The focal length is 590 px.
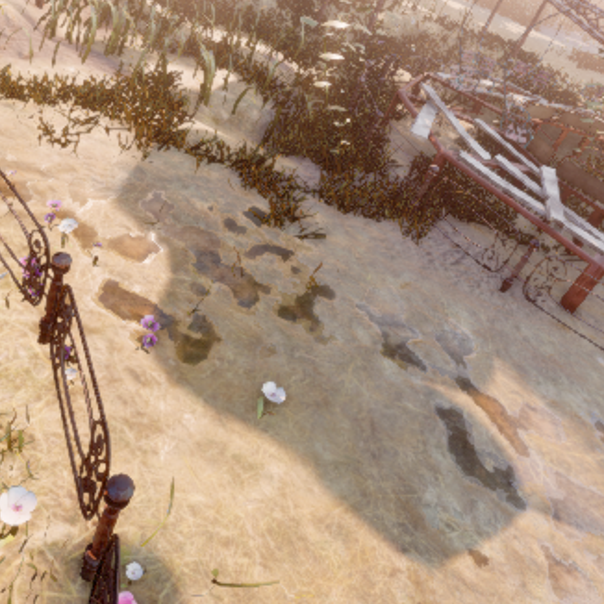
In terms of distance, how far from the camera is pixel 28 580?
152 inches

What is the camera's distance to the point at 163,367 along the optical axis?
5.57 m

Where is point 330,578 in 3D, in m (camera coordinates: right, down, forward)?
(0.17, 1.96, 4.82)

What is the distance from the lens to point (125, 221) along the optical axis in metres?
7.01

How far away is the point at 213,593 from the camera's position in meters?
4.34

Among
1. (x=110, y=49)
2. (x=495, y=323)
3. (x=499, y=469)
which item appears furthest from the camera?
(x=110, y=49)

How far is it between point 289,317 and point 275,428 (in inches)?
63.8

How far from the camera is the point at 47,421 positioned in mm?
4625

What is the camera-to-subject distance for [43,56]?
964 centimetres

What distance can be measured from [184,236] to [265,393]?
2.75 metres

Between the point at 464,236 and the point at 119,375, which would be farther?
the point at 464,236

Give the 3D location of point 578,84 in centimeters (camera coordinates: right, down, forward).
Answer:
(1171, -945, 2559)

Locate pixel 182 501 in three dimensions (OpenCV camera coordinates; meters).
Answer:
(-0.92, 1.44, 4.69)

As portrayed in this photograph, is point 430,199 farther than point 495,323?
Yes

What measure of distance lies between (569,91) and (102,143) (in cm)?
1921

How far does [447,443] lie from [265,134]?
21.4 ft

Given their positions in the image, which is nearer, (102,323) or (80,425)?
(80,425)

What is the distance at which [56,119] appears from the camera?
26.7 ft

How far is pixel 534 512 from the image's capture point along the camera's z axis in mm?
6208

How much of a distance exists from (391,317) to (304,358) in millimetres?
1695

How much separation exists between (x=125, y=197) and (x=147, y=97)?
9.45 ft

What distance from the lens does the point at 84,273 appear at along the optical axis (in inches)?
237

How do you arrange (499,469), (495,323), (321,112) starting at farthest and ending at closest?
(321,112) > (495,323) > (499,469)
